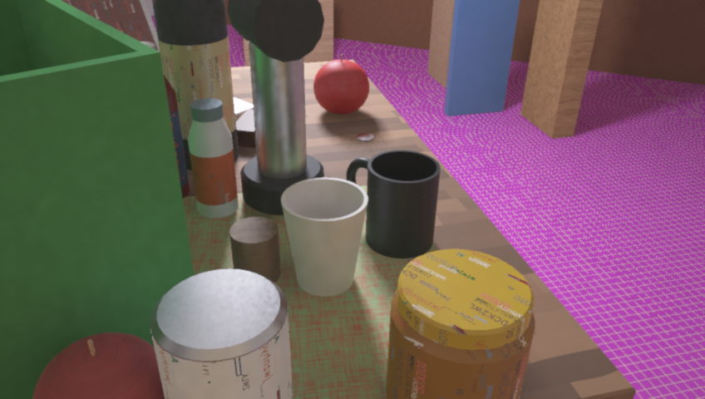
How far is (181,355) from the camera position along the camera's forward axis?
0.967ft

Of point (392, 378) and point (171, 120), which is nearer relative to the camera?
point (392, 378)

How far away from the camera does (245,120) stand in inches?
30.64

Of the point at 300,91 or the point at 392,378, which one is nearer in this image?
the point at 392,378

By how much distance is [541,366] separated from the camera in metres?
0.439

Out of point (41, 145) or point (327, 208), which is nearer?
point (41, 145)

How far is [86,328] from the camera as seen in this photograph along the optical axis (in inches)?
15.59

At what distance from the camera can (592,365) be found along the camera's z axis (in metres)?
0.441

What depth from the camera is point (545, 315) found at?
488mm

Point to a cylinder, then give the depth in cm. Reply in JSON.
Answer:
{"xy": [256, 247], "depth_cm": 48.7}

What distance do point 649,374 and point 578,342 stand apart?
103.5 cm

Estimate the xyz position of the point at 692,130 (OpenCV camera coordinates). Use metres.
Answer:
(1.457, -0.294, 2.531)

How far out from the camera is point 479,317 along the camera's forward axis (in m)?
0.335

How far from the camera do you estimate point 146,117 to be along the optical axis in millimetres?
365

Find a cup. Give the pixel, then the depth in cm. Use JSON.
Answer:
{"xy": [324, 239], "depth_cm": 46.2}

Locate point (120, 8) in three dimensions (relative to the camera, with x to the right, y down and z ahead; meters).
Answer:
(-0.360, -0.296, 0.914)

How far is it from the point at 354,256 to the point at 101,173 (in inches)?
8.39

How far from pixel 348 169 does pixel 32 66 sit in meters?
0.325

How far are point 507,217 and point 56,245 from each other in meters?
1.684
